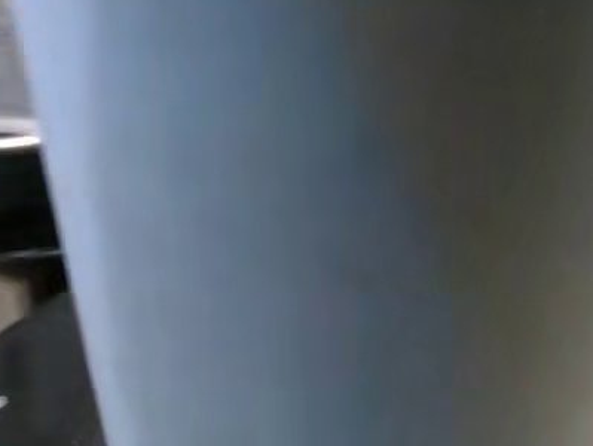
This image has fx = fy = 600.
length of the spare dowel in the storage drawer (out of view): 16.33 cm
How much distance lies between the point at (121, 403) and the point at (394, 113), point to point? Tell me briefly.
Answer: About 3.9 cm apart.
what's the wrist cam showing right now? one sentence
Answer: A blurry, smooth blue-grey surface fills most of the view, with some dark shapes and a bit of pale background along the left edge.
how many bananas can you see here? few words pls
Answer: No bananas visible
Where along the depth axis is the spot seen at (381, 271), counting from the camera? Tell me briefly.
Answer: Maybe 4.7 cm.
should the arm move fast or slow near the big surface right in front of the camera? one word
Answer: Slow
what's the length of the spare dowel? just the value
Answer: 16.33 cm
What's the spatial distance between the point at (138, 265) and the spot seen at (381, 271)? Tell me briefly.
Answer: About 2.1 cm.
